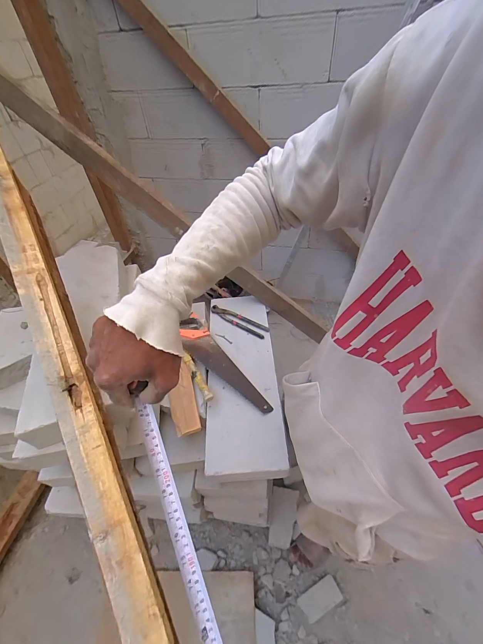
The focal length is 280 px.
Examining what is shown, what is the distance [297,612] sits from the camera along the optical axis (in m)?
1.003

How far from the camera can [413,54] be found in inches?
7.92

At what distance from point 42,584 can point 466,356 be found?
1.616 metres

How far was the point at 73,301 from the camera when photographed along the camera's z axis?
728 mm

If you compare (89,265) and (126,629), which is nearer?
(126,629)

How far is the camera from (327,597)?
3.310ft

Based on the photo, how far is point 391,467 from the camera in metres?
0.330

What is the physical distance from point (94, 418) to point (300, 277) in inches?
69.19

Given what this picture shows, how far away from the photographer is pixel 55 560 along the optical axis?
3.701 feet

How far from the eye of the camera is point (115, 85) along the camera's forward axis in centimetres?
133.0

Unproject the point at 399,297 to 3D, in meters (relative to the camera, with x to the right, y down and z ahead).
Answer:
(0.151, -0.024, 0.267)

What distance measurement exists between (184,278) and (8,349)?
0.695 meters

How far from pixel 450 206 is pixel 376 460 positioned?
0.294m

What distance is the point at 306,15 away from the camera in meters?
1.160

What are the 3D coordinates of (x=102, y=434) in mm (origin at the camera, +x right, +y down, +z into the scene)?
(-222, 180, 447)

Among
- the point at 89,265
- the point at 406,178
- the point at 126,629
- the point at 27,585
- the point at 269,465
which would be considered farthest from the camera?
the point at 27,585

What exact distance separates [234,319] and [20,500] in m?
1.241

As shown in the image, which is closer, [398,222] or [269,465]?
[398,222]

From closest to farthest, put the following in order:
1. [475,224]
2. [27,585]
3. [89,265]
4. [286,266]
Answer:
[475,224]
[89,265]
[27,585]
[286,266]

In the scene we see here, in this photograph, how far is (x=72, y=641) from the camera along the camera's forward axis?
1.013 metres

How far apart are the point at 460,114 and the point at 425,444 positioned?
0.868 feet

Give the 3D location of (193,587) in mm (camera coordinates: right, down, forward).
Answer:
(-56, 307, 324)

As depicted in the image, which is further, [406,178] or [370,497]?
[370,497]
